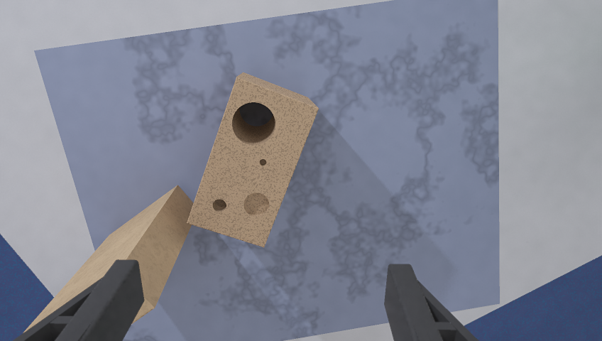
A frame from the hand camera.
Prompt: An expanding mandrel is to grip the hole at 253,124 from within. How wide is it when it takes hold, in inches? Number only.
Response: 1

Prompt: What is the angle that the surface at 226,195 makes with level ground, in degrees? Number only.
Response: 0

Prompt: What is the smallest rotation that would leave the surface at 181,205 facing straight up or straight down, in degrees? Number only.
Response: 90

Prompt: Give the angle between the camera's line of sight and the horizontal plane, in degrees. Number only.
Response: 74

